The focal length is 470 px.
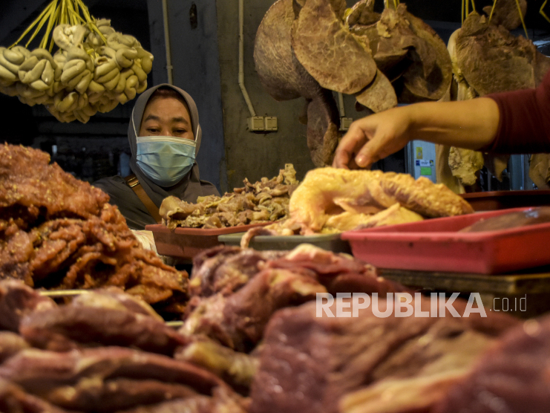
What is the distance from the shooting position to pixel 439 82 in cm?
267

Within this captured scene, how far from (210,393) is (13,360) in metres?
0.20

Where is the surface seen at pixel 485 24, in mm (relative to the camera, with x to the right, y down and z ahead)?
(1360, -1171, 3011)

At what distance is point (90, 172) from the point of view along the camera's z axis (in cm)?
1122

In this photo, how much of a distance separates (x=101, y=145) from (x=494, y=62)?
33.6 feet

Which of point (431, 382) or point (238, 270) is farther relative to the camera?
point (238, 270)

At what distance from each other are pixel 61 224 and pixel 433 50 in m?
2.25

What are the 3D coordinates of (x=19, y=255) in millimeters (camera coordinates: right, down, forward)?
(-553, 105, 1009)

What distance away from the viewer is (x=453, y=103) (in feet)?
5.73

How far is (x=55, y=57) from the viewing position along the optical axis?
2673 millimetres

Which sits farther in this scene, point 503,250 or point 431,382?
point 503,250

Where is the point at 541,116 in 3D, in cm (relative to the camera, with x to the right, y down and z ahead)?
(103, -35, 180)

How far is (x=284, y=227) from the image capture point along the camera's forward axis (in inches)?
50.8

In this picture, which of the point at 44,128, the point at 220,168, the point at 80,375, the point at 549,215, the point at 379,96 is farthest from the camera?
the point at 44,128

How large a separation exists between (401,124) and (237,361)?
3.97 ft

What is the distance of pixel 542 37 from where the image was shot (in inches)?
287

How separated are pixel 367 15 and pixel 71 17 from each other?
1.71 metres

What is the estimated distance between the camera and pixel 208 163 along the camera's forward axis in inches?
206

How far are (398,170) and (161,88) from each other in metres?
5.55

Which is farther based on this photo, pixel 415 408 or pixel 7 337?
pixel 7 337

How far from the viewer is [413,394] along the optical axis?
0.37 meters

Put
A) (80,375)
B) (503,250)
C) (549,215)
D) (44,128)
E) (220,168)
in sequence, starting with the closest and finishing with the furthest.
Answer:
(80,375)
(503,250)
(549,215)
(220,168)
(44,128)

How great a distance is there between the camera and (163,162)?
10.8 feet
